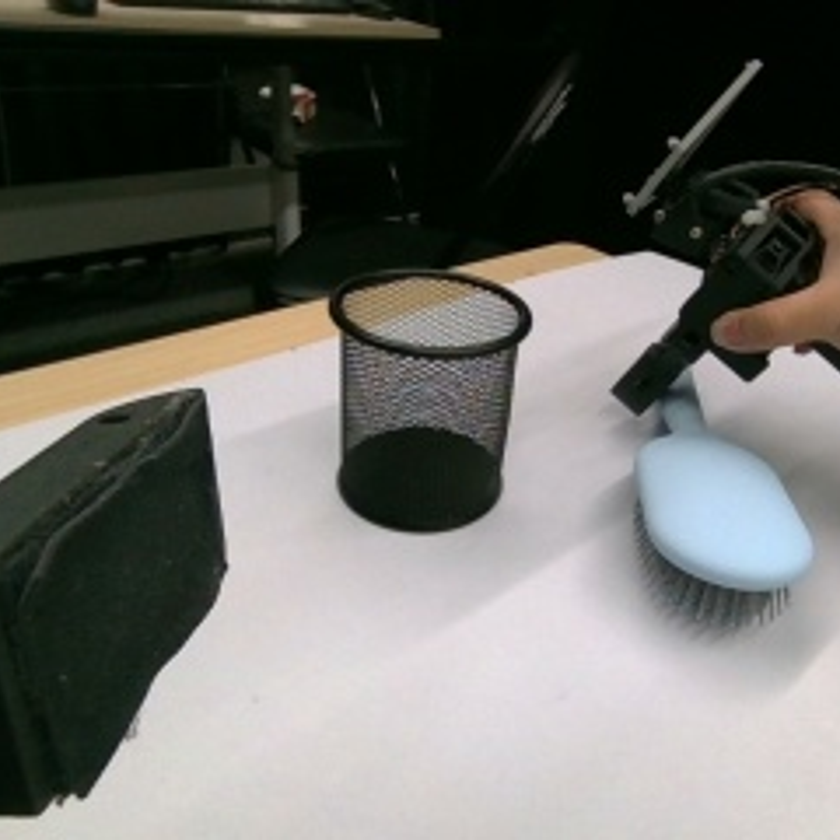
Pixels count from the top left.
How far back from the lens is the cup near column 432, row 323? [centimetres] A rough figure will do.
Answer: 38
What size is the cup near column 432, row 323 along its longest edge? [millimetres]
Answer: 127
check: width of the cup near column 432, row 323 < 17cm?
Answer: yes
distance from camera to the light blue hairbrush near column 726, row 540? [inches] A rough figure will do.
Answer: 13
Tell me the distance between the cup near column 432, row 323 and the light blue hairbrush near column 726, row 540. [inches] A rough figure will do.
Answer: 7
